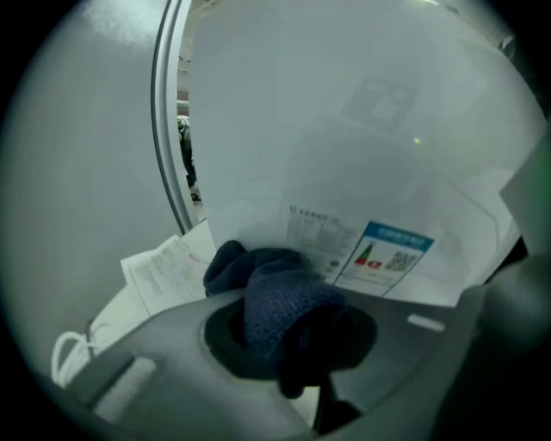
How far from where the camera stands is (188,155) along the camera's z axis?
4.310ft

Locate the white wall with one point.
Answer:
[362, 156]

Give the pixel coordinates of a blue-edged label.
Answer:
(387, 254)

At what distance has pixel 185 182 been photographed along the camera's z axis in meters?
0.253

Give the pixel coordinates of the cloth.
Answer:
[275,294]
